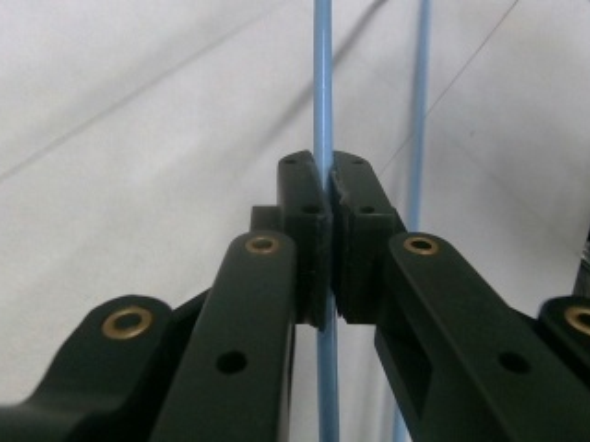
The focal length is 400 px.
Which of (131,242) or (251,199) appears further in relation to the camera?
(251,199)

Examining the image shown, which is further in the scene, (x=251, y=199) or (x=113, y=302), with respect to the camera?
(x=251, y=199)

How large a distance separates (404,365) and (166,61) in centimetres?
14.7

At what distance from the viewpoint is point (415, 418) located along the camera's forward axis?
0.070 meters

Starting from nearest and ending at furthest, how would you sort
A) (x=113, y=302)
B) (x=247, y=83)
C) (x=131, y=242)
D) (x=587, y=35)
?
1. (x=113, y=302)
2. (x=131, y=242)
3. (x=247, y=83)
4. (x=587, y=35)

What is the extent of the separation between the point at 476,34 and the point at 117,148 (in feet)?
0.780

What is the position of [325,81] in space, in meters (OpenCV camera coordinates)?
(0.009, -0.041, 0.118)

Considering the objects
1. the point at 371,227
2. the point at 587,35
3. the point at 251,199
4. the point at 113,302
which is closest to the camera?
the point at 113,302

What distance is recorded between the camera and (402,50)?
8.82 inches

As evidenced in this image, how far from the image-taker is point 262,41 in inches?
7.37

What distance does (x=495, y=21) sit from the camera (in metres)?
0.274

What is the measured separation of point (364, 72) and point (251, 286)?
0.546 ft

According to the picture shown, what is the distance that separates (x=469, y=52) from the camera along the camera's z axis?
0.248 meters

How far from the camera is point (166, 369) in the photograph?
6.0 cm

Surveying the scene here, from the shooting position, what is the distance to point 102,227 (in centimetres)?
12.7

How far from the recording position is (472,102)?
227 mm

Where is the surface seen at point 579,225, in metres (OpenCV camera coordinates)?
(0.154, 0.003, 0.216)

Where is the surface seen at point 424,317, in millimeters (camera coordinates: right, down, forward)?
(21, 16, 64)

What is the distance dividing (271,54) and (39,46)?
0.308ft

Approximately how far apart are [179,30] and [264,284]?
0.146 metres

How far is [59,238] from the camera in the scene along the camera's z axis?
121 millimetres

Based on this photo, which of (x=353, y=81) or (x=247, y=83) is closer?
(x=247, y=83)

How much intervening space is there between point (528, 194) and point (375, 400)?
143 mm
